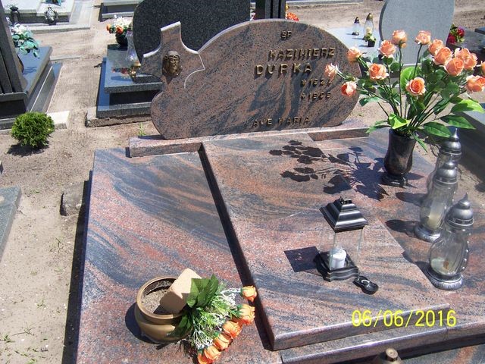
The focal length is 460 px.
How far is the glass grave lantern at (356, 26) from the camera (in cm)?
560.4
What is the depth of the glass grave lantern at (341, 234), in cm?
169.7
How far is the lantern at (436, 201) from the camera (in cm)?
198.0
